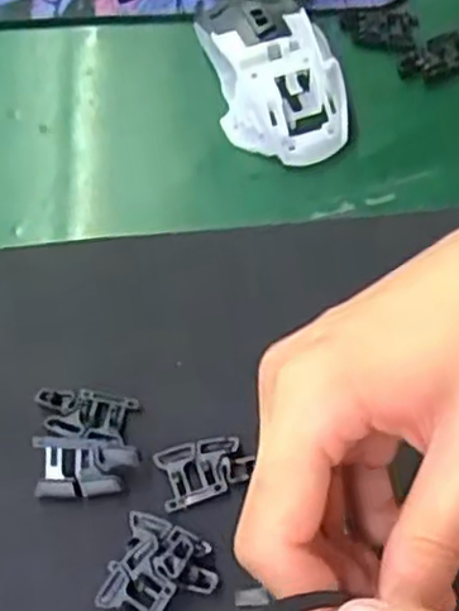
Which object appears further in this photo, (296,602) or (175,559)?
(175,559)

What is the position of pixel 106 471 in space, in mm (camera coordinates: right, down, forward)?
(-52, 71, 351)

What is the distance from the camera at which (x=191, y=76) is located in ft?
1.554

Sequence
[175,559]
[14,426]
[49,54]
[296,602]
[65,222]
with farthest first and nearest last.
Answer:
[49,54] > [65,222] > [14,426] > [175,559] > [296,602]

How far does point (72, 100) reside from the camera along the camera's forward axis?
1.551 feet

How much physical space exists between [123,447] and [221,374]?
0.057 m

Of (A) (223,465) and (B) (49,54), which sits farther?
(B) (49,54)

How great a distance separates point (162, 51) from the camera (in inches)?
19.13

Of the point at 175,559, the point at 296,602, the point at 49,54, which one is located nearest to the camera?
the point at 296,602

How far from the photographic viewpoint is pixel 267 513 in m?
0.219

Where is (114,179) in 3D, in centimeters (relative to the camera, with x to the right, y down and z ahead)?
(-5.9, -6.4, 44.1)

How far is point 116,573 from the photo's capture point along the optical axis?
0.329 m

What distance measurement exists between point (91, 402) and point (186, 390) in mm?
42

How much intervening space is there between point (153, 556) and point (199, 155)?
0.218 m

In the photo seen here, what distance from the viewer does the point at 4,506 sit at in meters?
0.351

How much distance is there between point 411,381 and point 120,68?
0.318 metres

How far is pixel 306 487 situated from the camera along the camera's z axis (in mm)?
218

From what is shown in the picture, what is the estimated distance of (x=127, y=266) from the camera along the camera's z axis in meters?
0.408

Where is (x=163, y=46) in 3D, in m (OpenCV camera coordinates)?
(-0.037, -0.147, 0.488)

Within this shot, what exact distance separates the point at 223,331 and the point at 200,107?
144 millimetres

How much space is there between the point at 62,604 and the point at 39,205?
201 mm

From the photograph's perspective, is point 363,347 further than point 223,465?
No

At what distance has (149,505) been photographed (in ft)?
1.133
